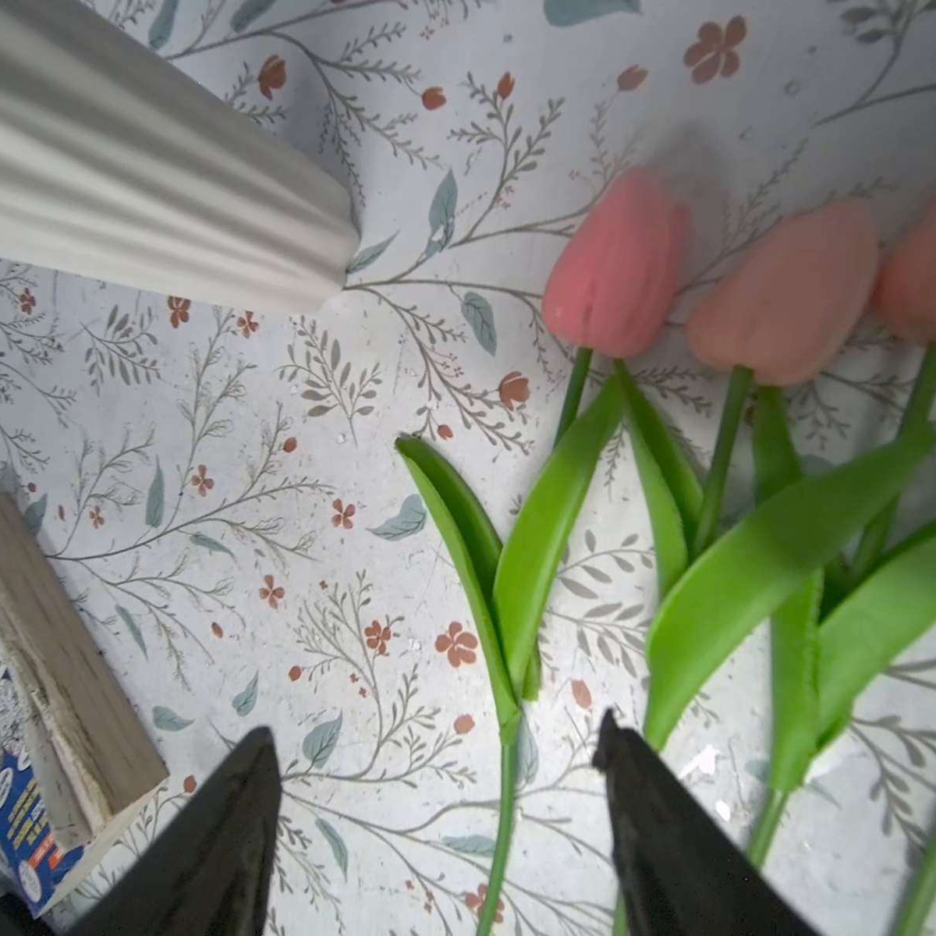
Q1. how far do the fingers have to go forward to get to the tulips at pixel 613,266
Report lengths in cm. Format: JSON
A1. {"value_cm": 8.5}

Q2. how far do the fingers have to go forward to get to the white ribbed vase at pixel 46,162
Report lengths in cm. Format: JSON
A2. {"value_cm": 6.3}

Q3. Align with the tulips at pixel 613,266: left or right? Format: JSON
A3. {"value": "right"}

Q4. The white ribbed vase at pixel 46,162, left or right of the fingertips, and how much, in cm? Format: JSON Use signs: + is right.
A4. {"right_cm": -8.7}

